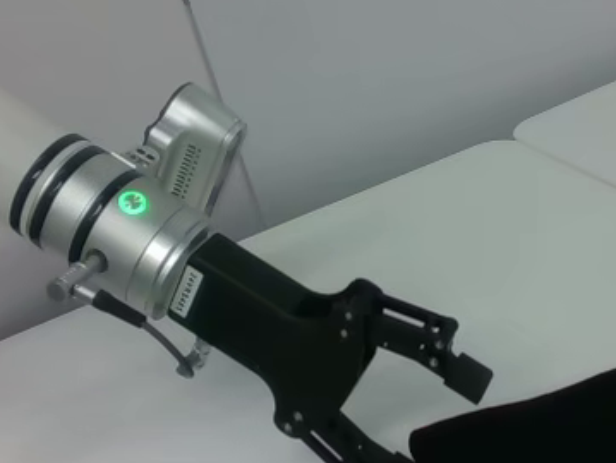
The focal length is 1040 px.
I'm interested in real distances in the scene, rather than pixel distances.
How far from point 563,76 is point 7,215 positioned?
1.962 ft

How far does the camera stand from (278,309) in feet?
1.551

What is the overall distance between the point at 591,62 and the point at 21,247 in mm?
526

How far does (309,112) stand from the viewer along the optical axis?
35.08 inches

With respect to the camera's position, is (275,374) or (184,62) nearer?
(275,374)

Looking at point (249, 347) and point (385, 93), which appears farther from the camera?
point (385, 93)

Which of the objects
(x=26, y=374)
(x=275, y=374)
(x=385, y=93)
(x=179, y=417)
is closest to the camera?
(x=275, y=374)

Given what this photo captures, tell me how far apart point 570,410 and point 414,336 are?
11.5 centimetres

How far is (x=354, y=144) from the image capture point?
0.914 meters

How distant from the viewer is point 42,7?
2.619ft

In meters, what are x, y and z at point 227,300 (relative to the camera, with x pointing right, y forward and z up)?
(-0.037, 0.481, -0.032)

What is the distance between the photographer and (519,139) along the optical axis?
86.1cm

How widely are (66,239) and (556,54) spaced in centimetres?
58.0

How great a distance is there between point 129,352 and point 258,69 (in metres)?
0.269

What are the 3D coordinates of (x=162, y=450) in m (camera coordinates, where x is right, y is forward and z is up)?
(-0.086, 0.615, -0.129)

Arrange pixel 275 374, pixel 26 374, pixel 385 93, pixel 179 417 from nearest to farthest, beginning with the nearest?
pixel 275 374
pixel 179 417
pixel 26 374
pixel 385 93

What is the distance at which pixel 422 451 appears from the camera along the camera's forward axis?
533mm

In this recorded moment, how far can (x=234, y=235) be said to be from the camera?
90.8 centimetres

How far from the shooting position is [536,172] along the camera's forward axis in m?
0.798

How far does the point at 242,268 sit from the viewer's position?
48.6 cm

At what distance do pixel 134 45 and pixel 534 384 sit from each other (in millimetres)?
438

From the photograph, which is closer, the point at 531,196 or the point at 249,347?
the point at 249,347

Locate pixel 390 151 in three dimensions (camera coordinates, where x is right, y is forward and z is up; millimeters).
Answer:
(74, 926, 71)
